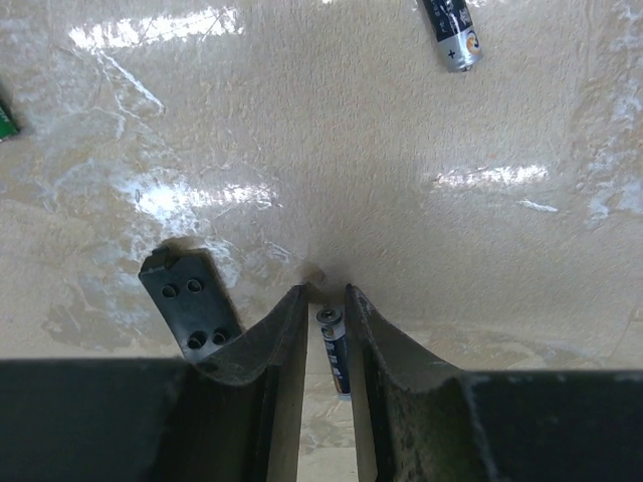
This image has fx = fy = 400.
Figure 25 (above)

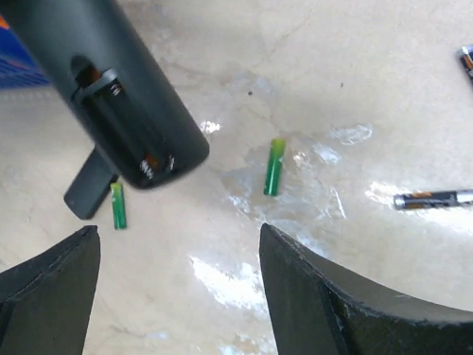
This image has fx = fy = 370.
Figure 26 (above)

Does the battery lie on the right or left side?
right
